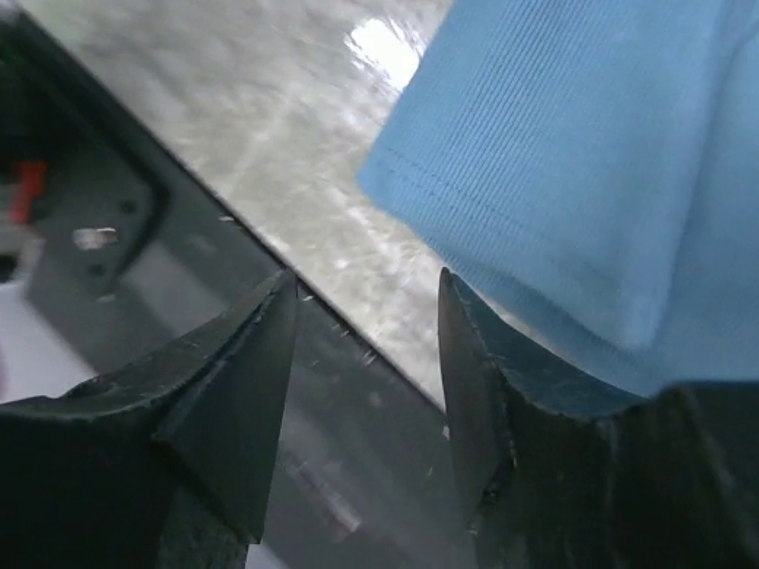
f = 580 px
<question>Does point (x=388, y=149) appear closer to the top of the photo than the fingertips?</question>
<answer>yes</answer>
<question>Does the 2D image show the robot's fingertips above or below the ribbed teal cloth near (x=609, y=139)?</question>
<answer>below</answer>
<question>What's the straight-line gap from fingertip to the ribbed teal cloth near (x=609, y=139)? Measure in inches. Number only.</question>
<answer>3.2</answer>
